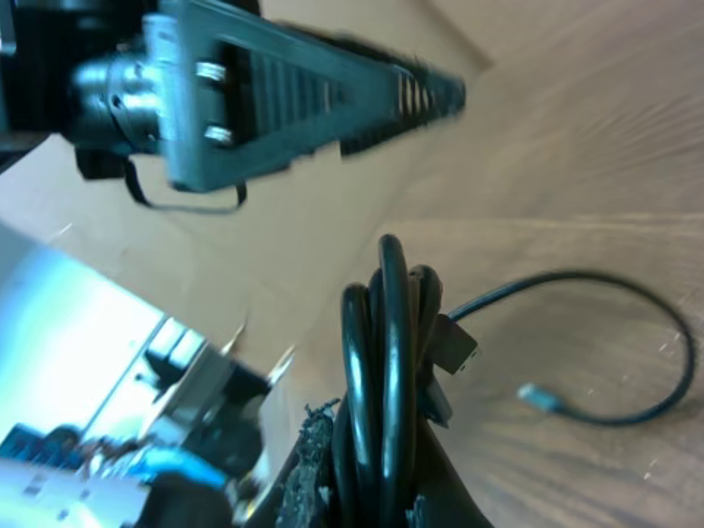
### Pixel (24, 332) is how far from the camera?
320.1 cm

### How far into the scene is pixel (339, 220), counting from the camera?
92.2 cm

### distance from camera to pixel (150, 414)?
337.6 cm

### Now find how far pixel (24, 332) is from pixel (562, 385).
368.0 cm

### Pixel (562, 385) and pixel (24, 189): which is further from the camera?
pixel (24, 189)

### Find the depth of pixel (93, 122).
24.3 cm

